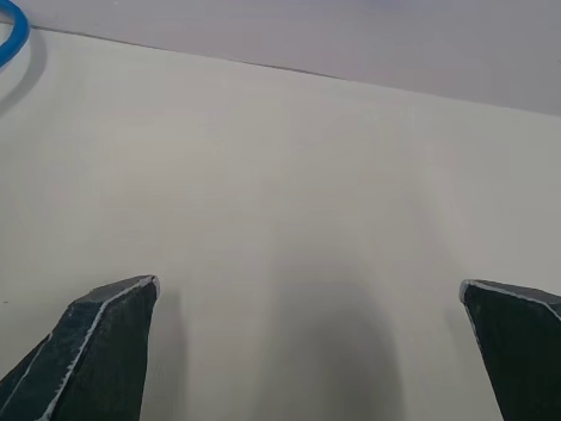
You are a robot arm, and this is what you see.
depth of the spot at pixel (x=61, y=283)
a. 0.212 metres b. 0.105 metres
b. 0.105 metres
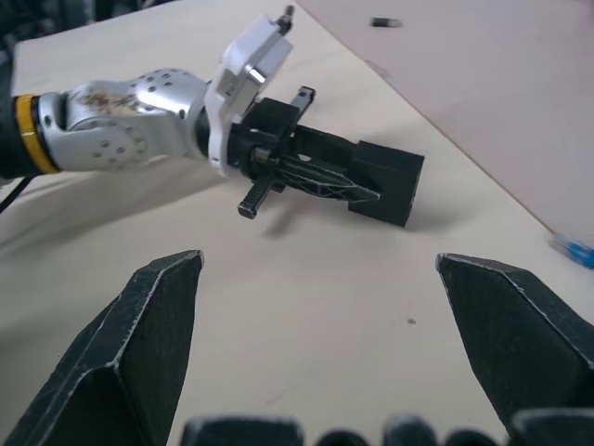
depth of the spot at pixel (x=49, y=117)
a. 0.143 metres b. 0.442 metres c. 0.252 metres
c. 0.252 metres
